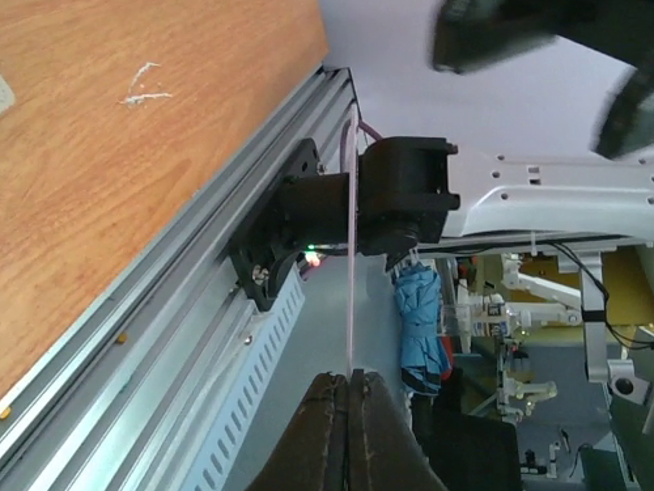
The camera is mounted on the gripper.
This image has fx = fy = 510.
1. From the surface at 270,317, how far is the surface at 607,474 in centimetres? Answer in a sentence.
That's roughly 342.0 centimetres.
2. In this picture, how far from the camera is the surface at 182,115 in centimetres? Tell me briefly.
About 33.8 centimetres from the camera.
3. Going by depth from the camera, is the surface at 607,474 the nearer one relative to the surface at 94,138? Answer yes or no.
no
4. The surface at 399,67 and the surface at 94,227: distance in centimetres? Answer in a sentence.
They're about 52.0 centimetres apart.
5. How far does the surface at 458,284 lie from the point of view of this shot in centimetres? Answer in a sentence.
The camera is 135.4 centimetres from the surface at 458,284.
6. Give the depth of the surface at 399,67 relative to the camera. Answer in centimetres. Answer in a sentence.
The surface at 399,67 sits about 67.7 centimetres away.
7. Estimate the real-world distance between the surface at 458,284 and the surface at 182,115. Answer in centimetres. Tell me briefly.
112.6 centimetres or so.
